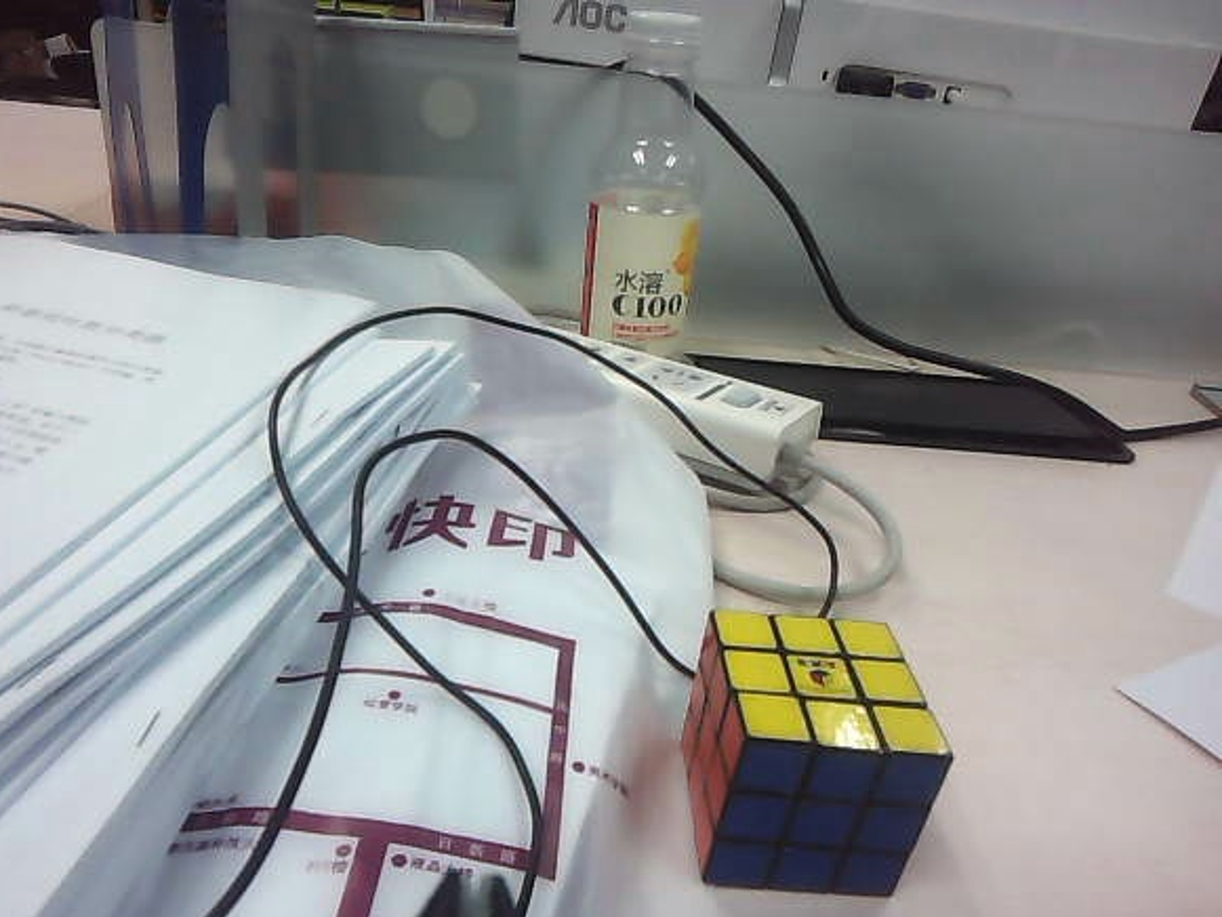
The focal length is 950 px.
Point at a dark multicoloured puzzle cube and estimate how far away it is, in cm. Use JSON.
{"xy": [817, 756], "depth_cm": 25.0}
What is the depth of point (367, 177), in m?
0.616
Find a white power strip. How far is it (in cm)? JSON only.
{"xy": [751, 421], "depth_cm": 45.4}
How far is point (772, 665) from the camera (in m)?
0.274
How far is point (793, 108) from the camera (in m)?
0.602
